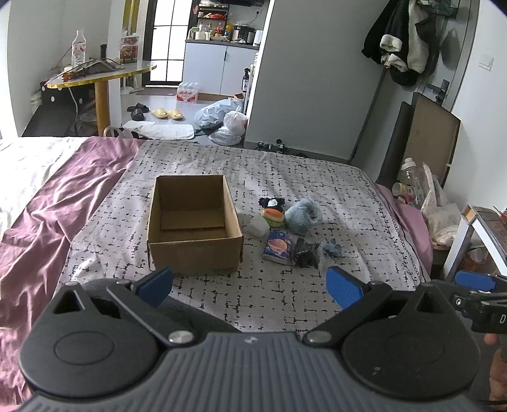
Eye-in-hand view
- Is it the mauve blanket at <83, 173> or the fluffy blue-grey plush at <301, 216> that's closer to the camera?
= fluffy blue-grey plush
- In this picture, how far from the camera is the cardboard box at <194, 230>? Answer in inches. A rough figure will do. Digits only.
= 19
